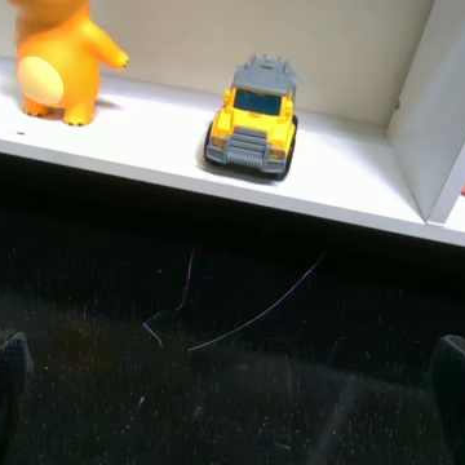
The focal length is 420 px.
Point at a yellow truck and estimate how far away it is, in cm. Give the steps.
Pixel: (255, 119)
Opposite edges: (222, 104), (295, 125)
Size in the image = √((295 − 222)² + (125 − 104)²) = 76 px
Real size ≈ 5.3 cm
Depth = focal length × real size / size in the image = 420 × 5.3 / 76 = 29.3 cm
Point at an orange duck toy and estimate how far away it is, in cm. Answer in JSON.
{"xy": [58, 58], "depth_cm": 30.8}
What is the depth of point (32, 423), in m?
0.23
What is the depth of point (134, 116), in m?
0.37
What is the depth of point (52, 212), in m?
0.41
